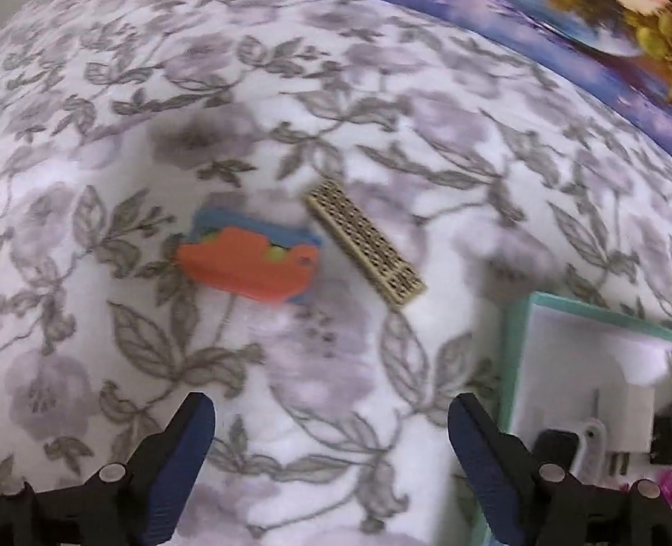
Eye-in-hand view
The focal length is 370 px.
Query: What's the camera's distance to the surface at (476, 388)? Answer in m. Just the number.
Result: 0.184
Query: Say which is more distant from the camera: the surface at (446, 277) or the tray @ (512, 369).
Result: surface at (446, 277)
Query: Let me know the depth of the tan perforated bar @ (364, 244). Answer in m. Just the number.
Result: 0.192
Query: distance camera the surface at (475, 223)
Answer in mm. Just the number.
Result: 216
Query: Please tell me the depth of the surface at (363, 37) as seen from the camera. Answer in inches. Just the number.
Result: 10.9
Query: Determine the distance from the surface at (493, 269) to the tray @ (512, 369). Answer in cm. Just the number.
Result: 6.4
